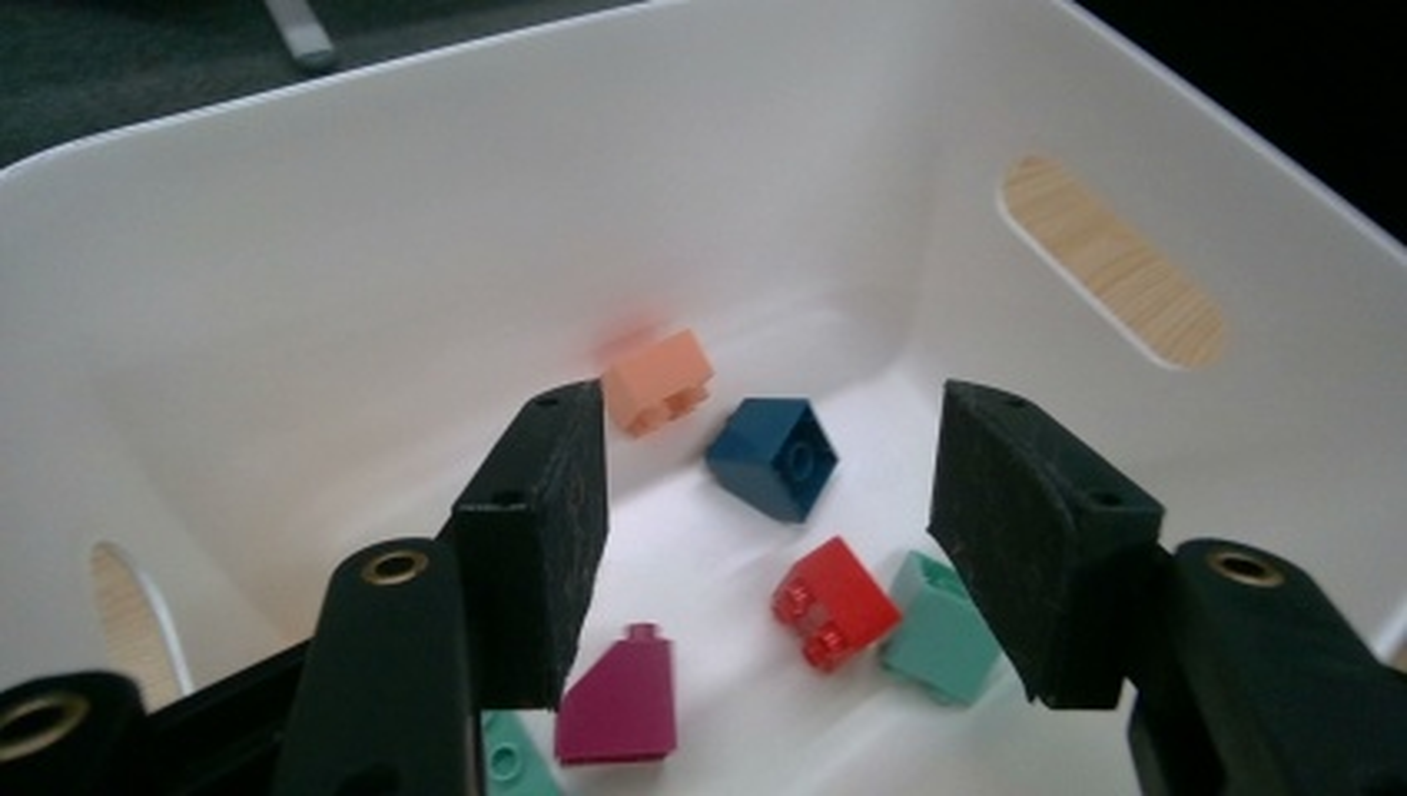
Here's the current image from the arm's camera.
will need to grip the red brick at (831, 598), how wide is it Roughly 3.0 cm.
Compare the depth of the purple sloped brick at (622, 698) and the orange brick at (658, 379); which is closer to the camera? The purple sloped brick.
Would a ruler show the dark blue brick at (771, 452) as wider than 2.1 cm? Yes.
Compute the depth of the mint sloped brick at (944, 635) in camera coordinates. Roughly 22.6 cm.
